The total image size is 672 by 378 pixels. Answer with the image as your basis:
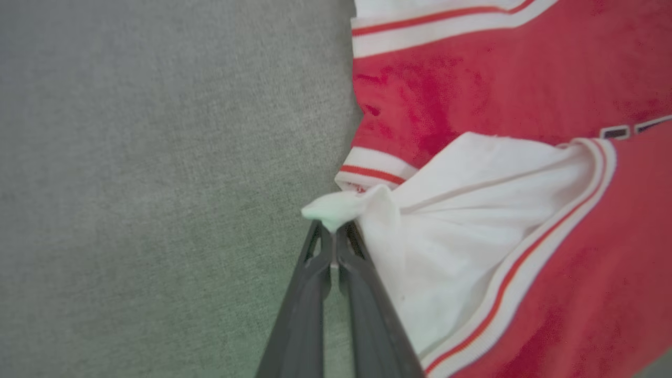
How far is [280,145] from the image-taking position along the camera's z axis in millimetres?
144

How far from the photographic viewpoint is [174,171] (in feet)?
0.473

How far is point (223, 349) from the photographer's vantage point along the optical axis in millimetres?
123

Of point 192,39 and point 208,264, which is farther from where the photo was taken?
point 192,39

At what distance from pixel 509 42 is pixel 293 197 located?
0.533 ft

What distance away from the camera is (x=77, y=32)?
0.574 ft

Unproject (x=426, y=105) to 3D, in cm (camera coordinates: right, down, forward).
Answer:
(5.2, -4.2, 14.9)

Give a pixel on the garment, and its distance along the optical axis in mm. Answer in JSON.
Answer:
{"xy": [525, 95], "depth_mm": 148}

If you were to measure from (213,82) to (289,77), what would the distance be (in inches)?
1.84

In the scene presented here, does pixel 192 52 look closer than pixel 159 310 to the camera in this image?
No

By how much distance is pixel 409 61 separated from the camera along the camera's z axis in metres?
0.151

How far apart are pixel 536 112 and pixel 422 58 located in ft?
0.234

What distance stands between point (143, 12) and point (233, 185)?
146mm

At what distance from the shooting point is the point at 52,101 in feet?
0.534

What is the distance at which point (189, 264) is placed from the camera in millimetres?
132

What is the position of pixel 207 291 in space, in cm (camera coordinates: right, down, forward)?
(-6.6, 5.7, 12.9)

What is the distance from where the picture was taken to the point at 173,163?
145mm

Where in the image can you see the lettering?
(629,128)
